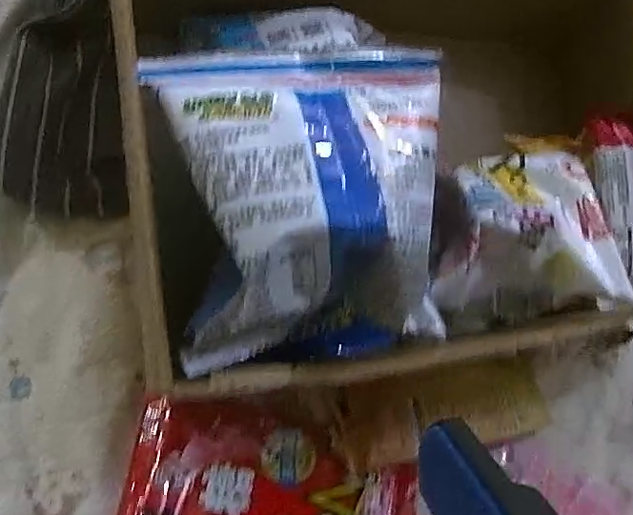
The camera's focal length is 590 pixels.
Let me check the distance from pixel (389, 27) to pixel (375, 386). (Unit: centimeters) 20 centimeters
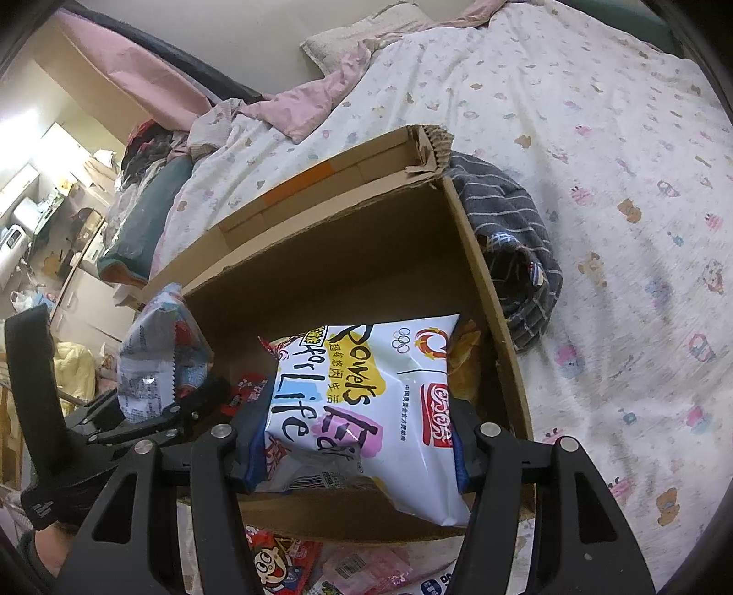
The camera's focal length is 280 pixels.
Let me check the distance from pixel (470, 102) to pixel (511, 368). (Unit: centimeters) 43 centimeters
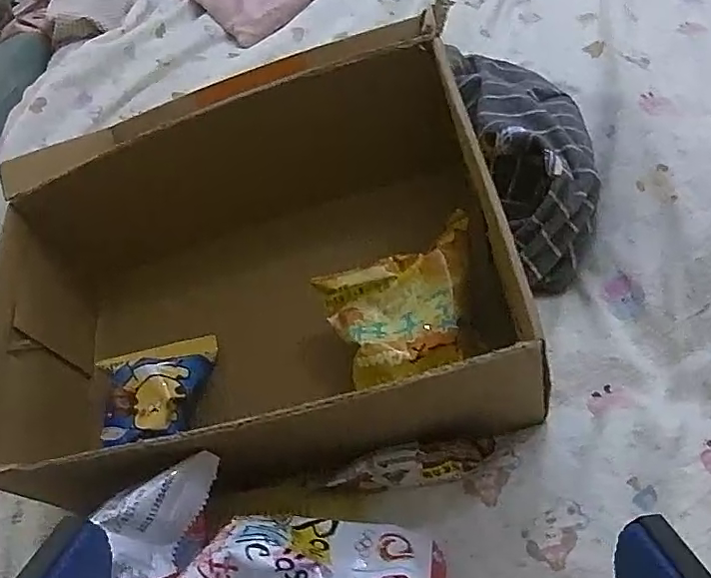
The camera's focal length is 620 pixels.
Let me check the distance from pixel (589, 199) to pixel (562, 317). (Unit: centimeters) 7 centimeters
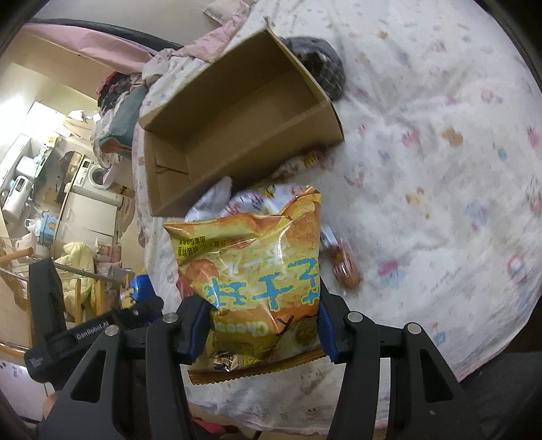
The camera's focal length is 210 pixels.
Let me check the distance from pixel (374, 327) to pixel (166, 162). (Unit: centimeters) 38 centimeters
